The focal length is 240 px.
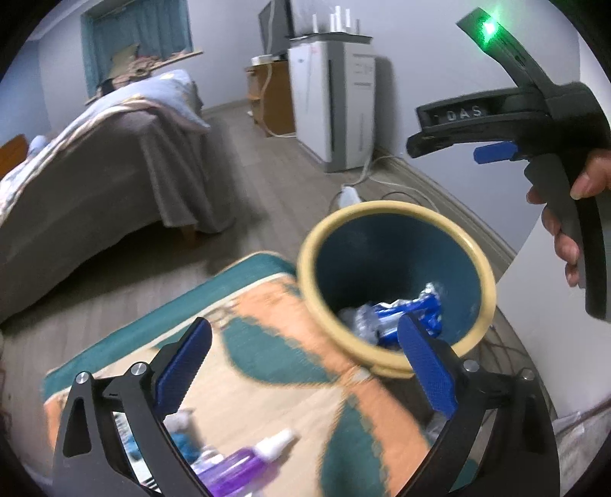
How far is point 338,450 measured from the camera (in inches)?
6.20

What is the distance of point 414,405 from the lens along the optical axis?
357 mm

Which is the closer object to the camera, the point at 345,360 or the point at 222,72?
the point at 345,360

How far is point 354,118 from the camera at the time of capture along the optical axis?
835mm

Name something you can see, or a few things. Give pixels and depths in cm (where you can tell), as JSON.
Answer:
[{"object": "purple bottle", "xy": [241, 468]}, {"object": "teal-and-orange rug", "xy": [267, 382], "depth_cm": 21.2}]

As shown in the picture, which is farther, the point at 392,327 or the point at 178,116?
the point at 178,116

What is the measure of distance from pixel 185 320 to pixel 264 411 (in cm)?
14.9

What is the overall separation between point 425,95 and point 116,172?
998 millimetres

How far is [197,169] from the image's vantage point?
2.093ft

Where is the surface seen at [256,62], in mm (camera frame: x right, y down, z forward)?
(-303, -1167, 1078)

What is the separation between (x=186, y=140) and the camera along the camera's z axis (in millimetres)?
563

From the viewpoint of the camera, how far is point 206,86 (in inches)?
86.50

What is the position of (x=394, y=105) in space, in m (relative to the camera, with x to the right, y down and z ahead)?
(0.362, -0.604, 0.780)

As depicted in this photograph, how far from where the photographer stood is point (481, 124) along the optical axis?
9.1 cm

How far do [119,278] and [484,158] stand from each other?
97.7 centimetres

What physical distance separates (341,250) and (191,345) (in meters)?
0.296

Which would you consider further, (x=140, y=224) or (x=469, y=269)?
(x=140, y=224)

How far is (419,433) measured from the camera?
6.23 inches
